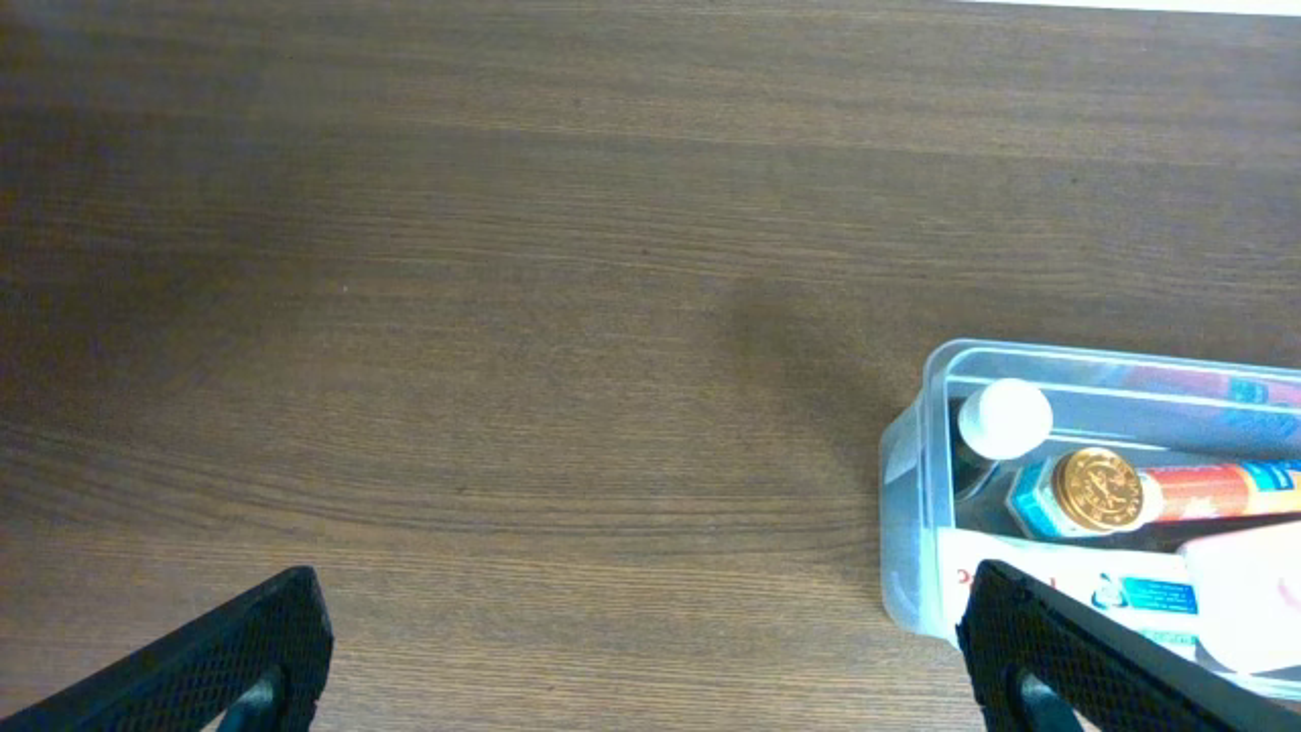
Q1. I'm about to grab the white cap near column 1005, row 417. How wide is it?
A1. I'd estimate 35 mm.

